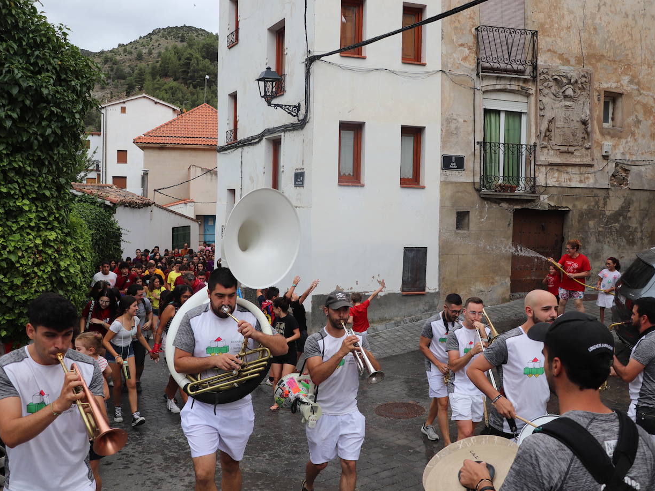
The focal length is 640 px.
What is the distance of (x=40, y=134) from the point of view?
29.3 feet

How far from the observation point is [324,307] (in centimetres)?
606

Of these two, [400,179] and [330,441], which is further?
[400,179]

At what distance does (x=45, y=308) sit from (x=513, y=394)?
3395mm

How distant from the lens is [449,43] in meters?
15.1

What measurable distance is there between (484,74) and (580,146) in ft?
10.5

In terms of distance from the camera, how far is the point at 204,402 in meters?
5.16

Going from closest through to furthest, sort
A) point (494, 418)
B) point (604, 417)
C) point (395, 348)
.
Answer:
point (604, 417)
point (494, 418)
point (395, 348)

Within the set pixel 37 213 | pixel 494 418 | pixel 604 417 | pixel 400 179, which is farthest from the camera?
pixel 400 179

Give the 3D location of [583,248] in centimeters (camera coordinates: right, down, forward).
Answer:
(660, 9, 1653)

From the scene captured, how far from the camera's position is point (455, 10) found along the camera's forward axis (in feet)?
26.9

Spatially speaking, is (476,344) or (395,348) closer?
(476,344)

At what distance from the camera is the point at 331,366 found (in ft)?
17.2

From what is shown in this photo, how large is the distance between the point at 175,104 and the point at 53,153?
64.0 metres

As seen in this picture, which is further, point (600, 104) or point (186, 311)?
point (600, 104)

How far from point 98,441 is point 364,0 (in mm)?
13219

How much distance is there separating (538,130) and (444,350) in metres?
10.2

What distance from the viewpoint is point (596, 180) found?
16.5 m

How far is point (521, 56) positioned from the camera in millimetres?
15608

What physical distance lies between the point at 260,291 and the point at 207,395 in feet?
25.6

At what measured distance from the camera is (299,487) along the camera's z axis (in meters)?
6.23

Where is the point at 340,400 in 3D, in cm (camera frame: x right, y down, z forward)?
(11, 134, 556)

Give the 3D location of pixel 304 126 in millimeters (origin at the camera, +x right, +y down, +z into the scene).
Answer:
(-512, -2708, 14529)
